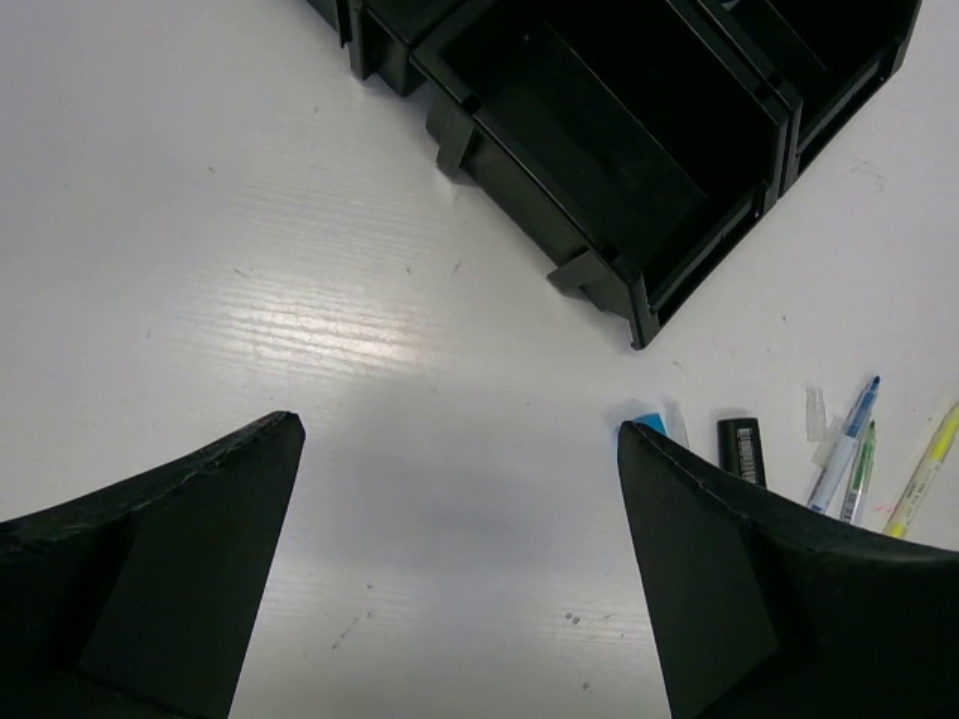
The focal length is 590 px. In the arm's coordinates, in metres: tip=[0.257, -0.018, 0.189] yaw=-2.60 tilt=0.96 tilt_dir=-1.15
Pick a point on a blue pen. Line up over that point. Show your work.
Blue pen: at (847, 442)
Spot straight below the gripper: (411, 417)
Error right in the image ≈ 0.272 m
Error up in the image ≈ -0.015 m
Image right, in the arm's axes = (cos(yaw), sin(yaw)) = (cos(-2.60), sin(-2.60)) = (-0.857, -0.516)
Image up, in the arm's axes = (-sin(yaw), cos(yaw)) = (0.516, -0.857)
Move = error right × image right + error up × image up = 0.272 × (-0.857, -0.516) + (-0.015) × (0.516, -0.857) = (-0.241, -0.127) m
New position = tip + move = (0.257, -0.018) + (-0.241, -0.127) = (0.016, -0.145) m
Length of the move = √((-0.241)² + (-0.127)²) = 0.272 m
Already lined up (within 0.02 m)? 0.272 ≥ 0.02, so no
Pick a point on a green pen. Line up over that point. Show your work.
Green pen: at (860, 475)
Spot straight below the gripper: (411, 417)
Error right in the image ≈ 0.282 m
Error up in the image ≈ -0.035 m
Image right, in the arm's axes = (cos(yaw), sin(yaw)) = (cos(-2.60), sin(-2.60)) = (-0.857, -0.516)
Image up, in the arm's axes = (-sin(yaw), cos(yaw)) = (0.516, -0.857)
Move = error right × image right + error up × image up = 0.282 × (-0.857, -0.516) + (-0.035) × (0.516, -0.857) = (-0.260, -0.116) m
New position = tip + move = (0.257, -0.018) + (-0.260, -0.116) = (-0.003, -0.134) m
Length of the move = √((-0.260)² + (-0.116)²) = 0.285 m
Already lined up (within 0.02 m)? 0.285 ≥ 0.02, so no
